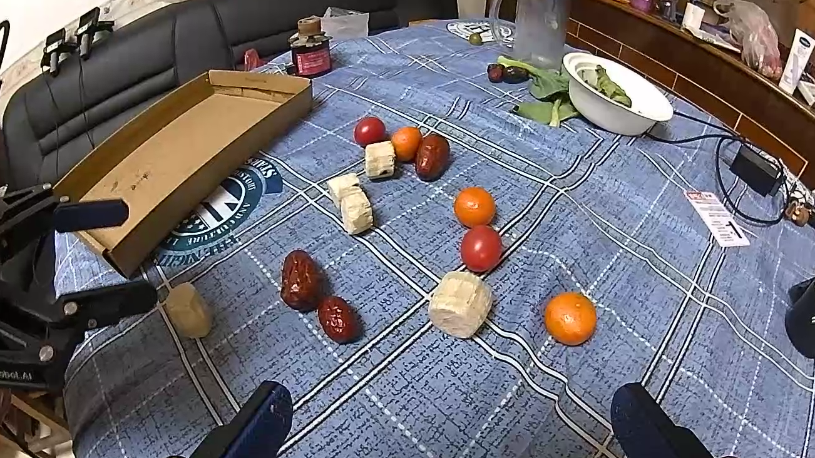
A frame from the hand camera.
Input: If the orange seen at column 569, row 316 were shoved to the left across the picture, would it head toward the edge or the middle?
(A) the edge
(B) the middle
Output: (B)
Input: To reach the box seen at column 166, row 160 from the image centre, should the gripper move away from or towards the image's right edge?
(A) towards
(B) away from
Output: (B)
